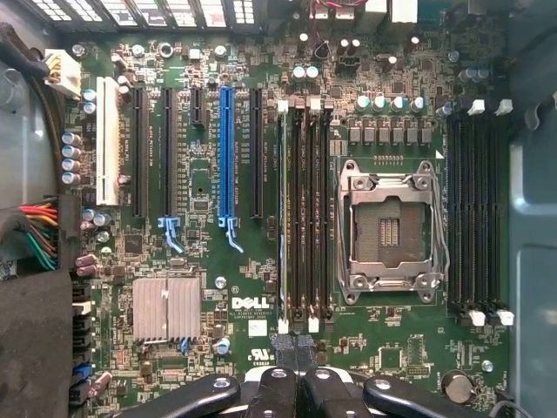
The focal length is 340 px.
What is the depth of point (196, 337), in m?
0.237
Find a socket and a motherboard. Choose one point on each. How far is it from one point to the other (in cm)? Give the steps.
Socket: pixel (388, 229), depth: about 24.7 cm
Motherboard: pixel (209, 347), depth: about 24.4 cm
Gap across the image: about 15.4 cm
Depth gap = 24.7 - 24.4 = 0.3 cm
Distance = sqrt(gap across the image^2 + depth gap^2) = sqrt(15.4^2 + 0.3^2) = 15.4 cm
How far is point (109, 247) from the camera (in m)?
0.242
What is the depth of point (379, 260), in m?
0.246
